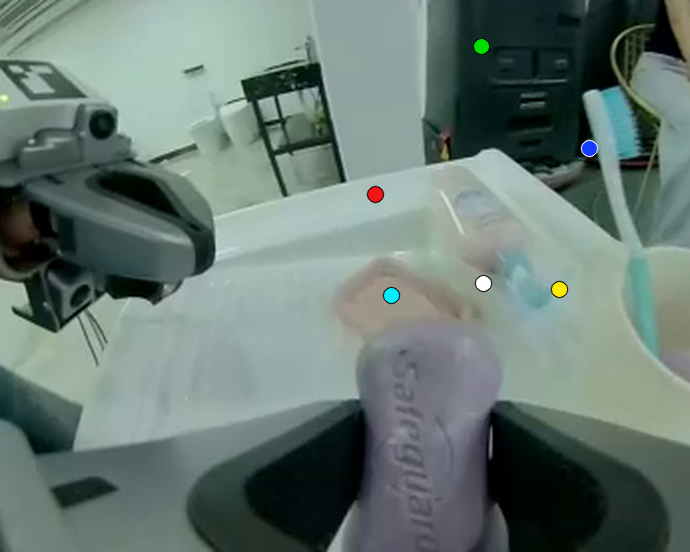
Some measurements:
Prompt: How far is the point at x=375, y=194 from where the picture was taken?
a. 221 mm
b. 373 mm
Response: b

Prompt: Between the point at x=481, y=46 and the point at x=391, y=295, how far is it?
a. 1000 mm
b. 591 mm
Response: a

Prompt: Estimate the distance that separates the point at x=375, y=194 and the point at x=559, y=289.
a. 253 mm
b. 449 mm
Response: a

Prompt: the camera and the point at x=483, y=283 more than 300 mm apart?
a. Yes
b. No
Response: b

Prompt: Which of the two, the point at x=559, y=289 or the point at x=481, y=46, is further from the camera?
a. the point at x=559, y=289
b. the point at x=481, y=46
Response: b

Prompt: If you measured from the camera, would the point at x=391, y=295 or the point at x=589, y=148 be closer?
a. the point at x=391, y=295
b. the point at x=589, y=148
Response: a

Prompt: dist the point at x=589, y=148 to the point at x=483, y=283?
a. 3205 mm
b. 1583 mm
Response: b

